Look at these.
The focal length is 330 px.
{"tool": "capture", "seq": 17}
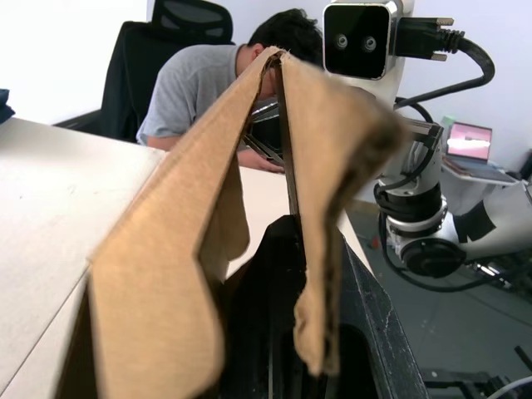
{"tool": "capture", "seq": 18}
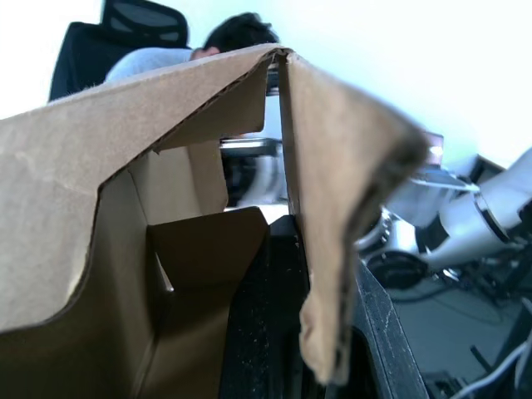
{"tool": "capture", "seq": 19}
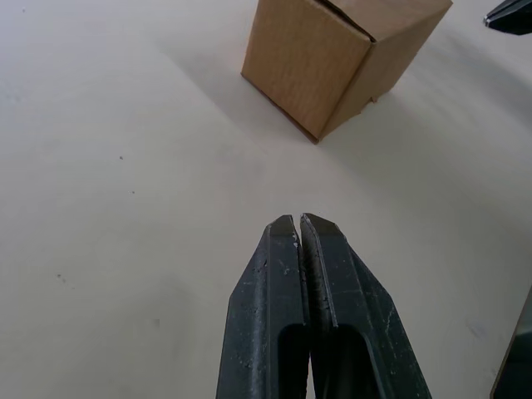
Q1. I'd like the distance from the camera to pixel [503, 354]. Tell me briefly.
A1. Somewhere near 15.6 cm.

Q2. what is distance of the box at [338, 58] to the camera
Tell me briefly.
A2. The box at [338, 58] sits about 15.9 cm away.

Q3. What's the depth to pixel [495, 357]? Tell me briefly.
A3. I'd estimate 15.4 cm.

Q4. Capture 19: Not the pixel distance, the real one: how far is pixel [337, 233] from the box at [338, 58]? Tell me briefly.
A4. 11.3 cm

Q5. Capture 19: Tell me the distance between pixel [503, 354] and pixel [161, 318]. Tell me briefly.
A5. approx 16.2 cm

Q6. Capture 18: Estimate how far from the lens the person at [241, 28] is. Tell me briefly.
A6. Close to 87.2 cm.

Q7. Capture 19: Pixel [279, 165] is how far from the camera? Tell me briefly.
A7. It's roughly 17.5 cm from the lens.

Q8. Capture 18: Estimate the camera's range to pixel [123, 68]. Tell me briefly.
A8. 87.5 cm or so.

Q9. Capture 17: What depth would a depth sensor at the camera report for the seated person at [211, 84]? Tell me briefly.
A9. It's roughly 97.3 cm from the lens.

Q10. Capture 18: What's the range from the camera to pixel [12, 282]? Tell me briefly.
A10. It's roughly 7.2 cm from the lens.

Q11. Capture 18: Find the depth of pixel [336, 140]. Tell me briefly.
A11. The camera is 6.0 cm from pixel [336, 140].

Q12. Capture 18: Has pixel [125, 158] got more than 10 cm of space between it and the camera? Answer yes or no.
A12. no

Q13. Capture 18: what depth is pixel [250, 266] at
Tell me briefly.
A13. It's roughly 7.6 cm from the lens.

